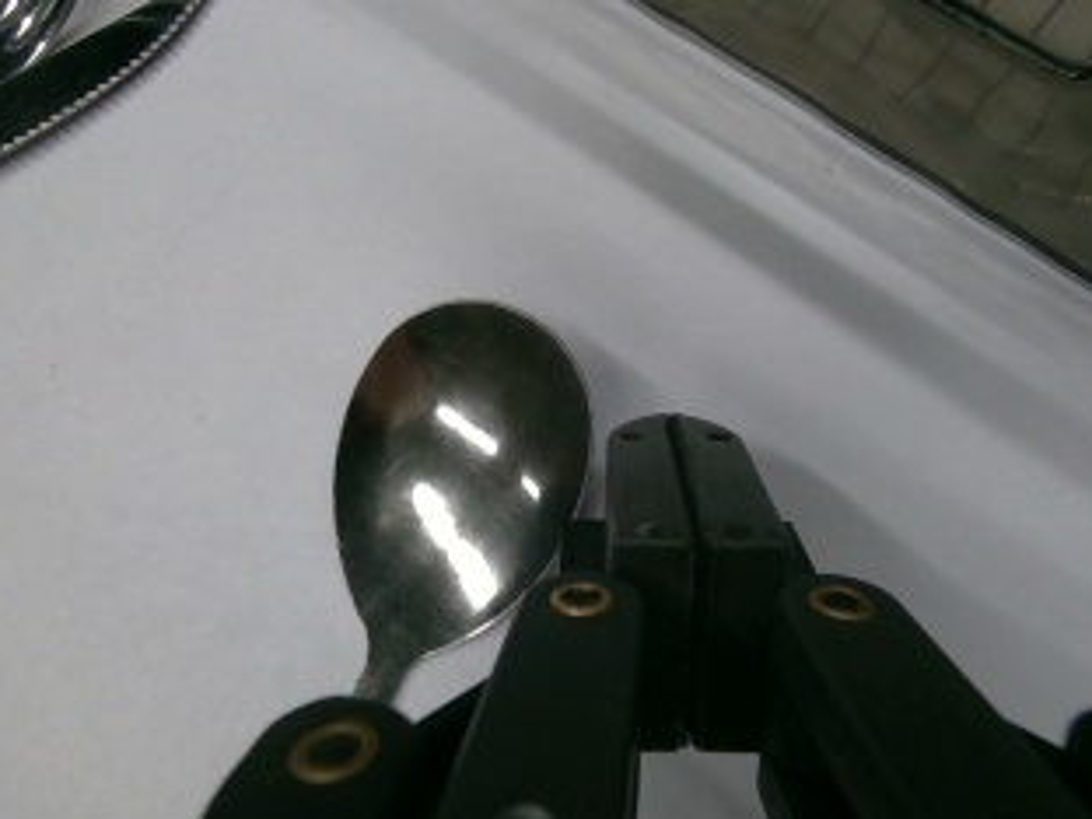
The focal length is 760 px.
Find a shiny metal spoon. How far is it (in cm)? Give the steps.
Pixel: (463, 442)
Edge pixels: (463, 306), (463, 638)
Size in pixels = 638 - 306 = 332 px
Physical size ≈ 4.6 cm
Depth = focal length × physical size / size in pixels = 760 × 4.6 / 332 = 10.5 cm
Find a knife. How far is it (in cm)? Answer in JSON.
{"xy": [54, 92], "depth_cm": 14.0}
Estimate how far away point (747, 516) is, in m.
0.076
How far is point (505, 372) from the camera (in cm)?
10.3
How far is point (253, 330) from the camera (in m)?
0.125
